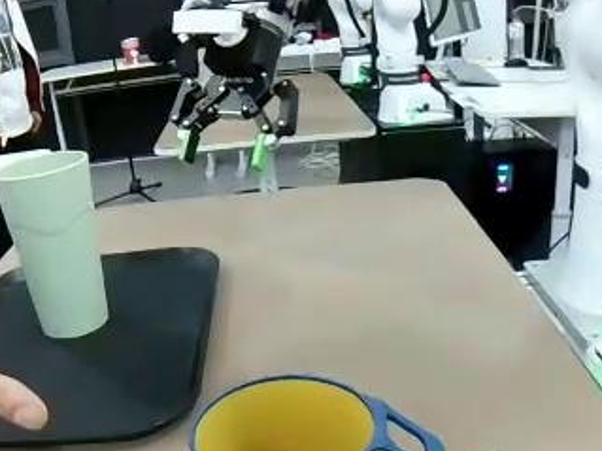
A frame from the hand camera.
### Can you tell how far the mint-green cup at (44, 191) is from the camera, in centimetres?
54.6 cm

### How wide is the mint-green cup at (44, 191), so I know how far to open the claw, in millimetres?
73 mm

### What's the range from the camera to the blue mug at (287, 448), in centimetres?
31.9 cm

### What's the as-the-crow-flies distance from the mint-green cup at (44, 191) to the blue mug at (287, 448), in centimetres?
33.7 cm

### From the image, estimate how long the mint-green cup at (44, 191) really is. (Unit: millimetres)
167 mm

